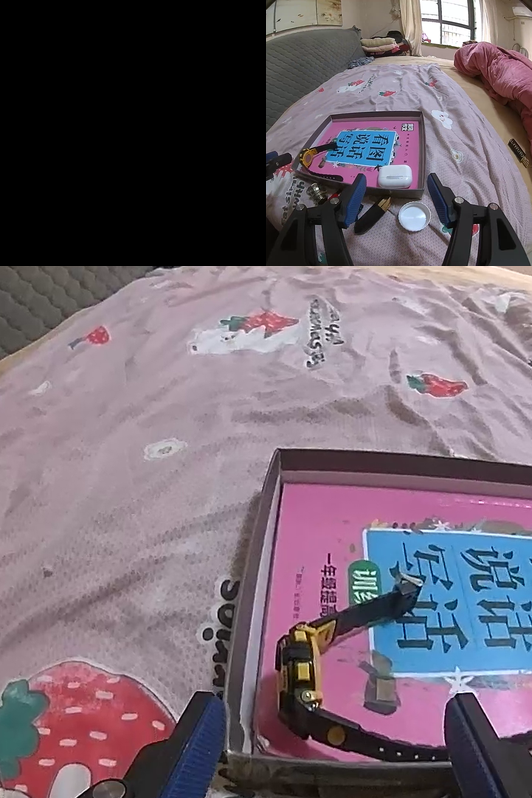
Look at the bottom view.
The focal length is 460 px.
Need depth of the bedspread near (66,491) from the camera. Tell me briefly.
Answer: Depth: 0.337 meters.
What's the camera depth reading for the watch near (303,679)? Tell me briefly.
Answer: Roughly 0.174 meters from the viewpoint.
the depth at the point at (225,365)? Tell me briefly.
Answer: Depth: 0.507 meters.
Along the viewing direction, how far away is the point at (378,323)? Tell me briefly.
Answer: The point at (378,323) sits about 0.609 meters away.
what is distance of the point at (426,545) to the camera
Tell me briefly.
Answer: I'd estimate 0.285 meters.
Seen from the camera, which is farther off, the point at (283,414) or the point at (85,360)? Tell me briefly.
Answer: The point at (85,360), I'd say.
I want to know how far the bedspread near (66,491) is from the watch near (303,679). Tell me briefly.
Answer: Approximately 0.255 meters.
